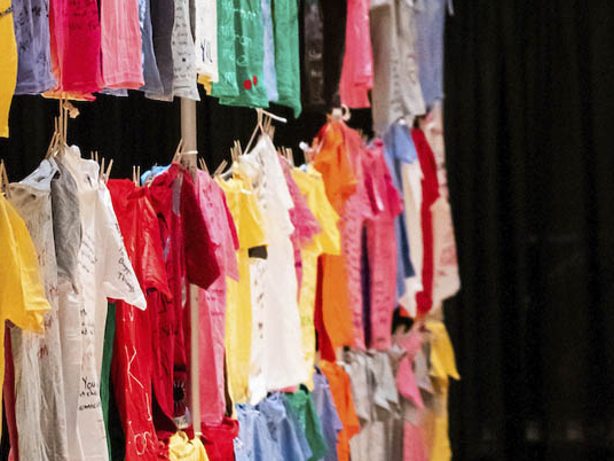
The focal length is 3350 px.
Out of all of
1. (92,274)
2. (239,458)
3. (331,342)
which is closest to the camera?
(92,274)

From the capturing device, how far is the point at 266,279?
8.77 m

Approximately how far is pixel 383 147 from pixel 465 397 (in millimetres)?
5497

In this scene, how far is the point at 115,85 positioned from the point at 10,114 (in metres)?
9.78

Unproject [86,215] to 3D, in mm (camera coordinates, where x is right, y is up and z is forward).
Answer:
(-417, 29, 6356)

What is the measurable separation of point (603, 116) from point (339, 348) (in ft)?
21.3

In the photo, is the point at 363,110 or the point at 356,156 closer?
the point at 356,156

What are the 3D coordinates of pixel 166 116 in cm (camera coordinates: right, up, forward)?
(-65, 53, 1555)

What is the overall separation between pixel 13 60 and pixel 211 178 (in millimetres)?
2234

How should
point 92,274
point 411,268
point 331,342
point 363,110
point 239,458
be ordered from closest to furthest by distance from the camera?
point 92,274 → point 239,458 → point 331,342 → point 411,268 → point 363,110

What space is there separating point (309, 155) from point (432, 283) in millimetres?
2501

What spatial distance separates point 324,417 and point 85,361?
10.8 ft

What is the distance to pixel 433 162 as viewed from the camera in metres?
12.3

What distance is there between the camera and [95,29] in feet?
20.3

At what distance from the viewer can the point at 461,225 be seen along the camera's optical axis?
16.6 m

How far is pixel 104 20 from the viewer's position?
21.3 ft

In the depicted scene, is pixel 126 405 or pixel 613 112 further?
pixel 613 112

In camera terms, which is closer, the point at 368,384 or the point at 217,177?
the point at 217,177

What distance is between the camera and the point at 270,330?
888cm

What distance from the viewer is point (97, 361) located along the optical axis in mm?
6423

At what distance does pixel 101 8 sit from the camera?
650 centimetres

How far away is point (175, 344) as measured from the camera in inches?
289

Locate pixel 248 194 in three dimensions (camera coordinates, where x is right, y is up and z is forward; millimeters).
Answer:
(-144, 88, 8192)
